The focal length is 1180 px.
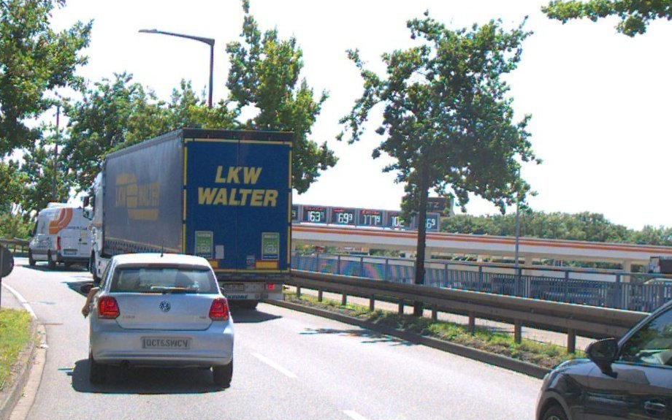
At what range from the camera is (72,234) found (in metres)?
49.8

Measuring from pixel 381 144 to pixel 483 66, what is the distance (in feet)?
8.24

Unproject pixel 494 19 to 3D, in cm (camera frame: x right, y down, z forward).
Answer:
(332, -384, 2561)

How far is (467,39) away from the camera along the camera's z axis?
2510cm

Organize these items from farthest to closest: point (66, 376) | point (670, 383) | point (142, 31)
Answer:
point (142, 31)
point (66, 376)
point (670, 383)

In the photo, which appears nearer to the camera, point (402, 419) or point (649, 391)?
point (649, 391)

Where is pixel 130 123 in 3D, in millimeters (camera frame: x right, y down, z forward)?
(-10062, -4087, 57355)

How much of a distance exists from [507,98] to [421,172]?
7.88 feet

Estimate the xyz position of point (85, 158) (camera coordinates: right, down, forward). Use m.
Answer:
(-13.01, -2.55, 60.70)

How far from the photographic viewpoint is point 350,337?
68.3 ft

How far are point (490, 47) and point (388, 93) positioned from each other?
2446 millimetres

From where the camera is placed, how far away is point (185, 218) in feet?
84.0

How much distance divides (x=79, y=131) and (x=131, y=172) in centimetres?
2639

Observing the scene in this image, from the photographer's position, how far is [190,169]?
2569 cm

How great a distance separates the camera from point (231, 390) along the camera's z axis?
1295 centimetres

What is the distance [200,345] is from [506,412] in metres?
3.35

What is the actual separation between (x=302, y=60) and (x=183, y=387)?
2376 centimetres

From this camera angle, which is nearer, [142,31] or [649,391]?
[649,391]

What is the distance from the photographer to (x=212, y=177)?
26123 millimetres

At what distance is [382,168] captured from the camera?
2438 centimetres

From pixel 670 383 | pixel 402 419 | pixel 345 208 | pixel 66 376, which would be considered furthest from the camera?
pixel 345 208

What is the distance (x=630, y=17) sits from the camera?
1364 centimetres

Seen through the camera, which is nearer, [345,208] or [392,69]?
[392,69]
